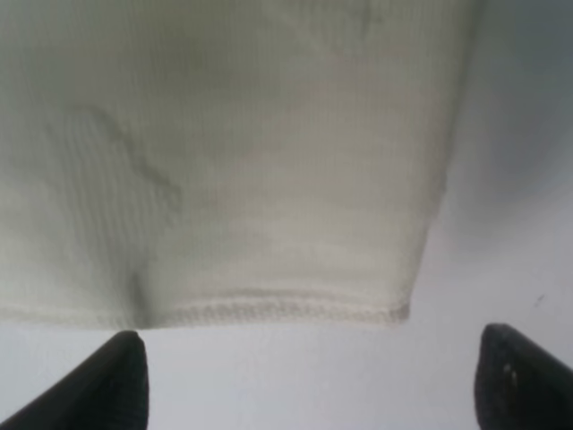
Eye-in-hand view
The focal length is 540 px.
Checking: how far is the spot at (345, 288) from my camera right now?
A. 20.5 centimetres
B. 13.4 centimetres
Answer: B. 13.4 centimetres
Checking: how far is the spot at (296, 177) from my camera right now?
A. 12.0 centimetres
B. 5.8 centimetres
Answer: A. 12.0 centimetres
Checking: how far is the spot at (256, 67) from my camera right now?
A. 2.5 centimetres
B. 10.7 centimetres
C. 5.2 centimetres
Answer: B. 10.7 centimetres
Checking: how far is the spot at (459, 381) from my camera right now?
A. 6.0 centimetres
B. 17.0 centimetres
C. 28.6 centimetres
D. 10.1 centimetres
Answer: B. 17.0 centimetres
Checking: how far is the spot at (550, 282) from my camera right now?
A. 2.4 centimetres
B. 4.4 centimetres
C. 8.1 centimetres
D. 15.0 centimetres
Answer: D. 15.0 centimetres
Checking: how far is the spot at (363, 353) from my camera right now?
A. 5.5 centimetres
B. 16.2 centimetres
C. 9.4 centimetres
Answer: B. 16.2 centimetres
